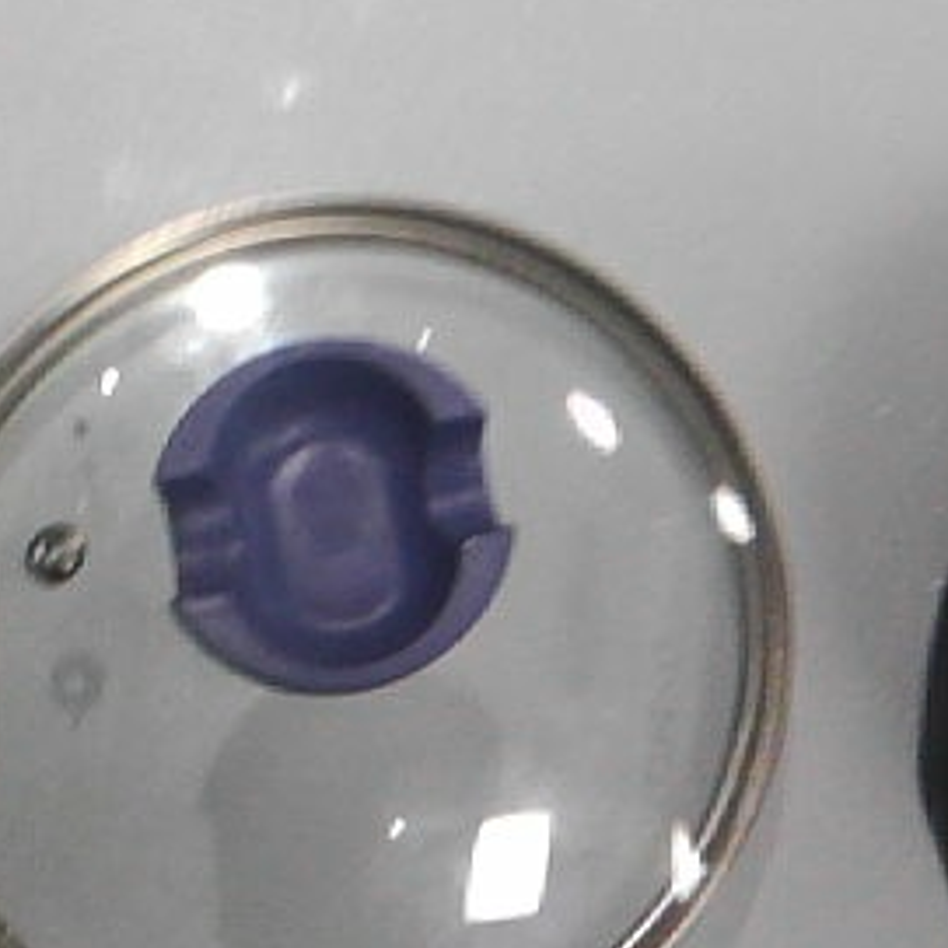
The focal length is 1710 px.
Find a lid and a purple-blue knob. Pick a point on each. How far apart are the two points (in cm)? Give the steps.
Lid: at (362, 830), depth ≈ 31.0 cm
Purple-blue knob: at (323, 533), depth ≈ 27.7 cm
Gap across the image ≈ 5.9 cm
Depth gap = 31.0 - 27.7 = 3.3 cm
Straight-line distance = √(gap across the image² + depth gap²) = √(5.9² + 3.3²) = 6.8 cm
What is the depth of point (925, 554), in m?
0.343
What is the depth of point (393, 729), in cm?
31.9
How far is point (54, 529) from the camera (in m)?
0.332
